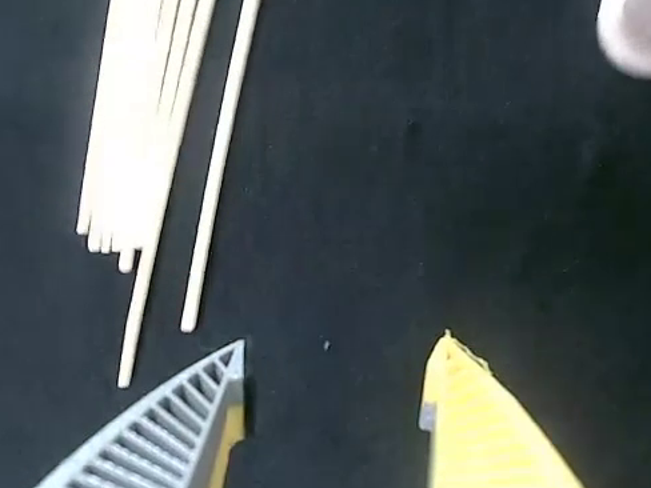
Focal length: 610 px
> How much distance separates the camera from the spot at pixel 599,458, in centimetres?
21.8 cm
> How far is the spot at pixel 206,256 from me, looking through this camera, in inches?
9.7 in
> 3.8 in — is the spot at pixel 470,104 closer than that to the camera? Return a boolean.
False
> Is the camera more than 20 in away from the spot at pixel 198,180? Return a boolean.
False
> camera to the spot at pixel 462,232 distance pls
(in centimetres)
22.9 cm
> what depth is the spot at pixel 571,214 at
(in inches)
8.7 in
